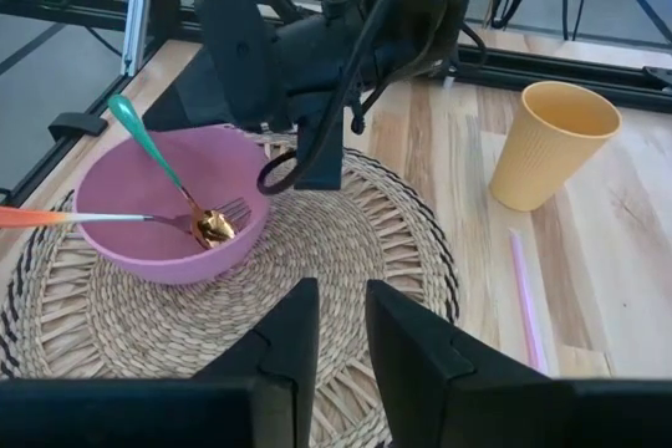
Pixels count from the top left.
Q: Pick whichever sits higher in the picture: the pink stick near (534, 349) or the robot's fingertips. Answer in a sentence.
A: The robot's fingertips are higher in the picture.
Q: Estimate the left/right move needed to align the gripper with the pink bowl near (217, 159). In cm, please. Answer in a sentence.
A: In the left-right direction, the pink bowl near (217, 159) is displaced from the claw by 9 cm to the left.
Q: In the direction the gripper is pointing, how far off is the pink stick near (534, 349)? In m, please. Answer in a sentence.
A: Projected onto the approach axis, the distance from the fingertips to the pink stick near (534, 349) comes to 0.17 m.
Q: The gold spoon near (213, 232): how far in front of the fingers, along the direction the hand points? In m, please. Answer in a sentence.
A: The approach-axis offset between the TCP and the gold spoon near (213, 232) is 0.22 m.
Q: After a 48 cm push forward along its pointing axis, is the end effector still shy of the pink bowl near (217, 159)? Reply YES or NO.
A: NO.
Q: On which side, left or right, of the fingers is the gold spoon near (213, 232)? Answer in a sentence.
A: To line up with the gold spoon near (213, 232), the gripper must shift left.
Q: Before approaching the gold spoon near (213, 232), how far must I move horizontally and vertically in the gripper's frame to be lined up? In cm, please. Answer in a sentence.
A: Aligning the claw with the gold spoon near (213, 232) in the tool frame takes 9 cm to the left and 7 cm down.
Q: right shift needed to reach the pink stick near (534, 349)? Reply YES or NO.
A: YES.
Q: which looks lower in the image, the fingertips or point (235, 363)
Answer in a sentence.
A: In the image, point (235, 363) appears lower than the fingertips.
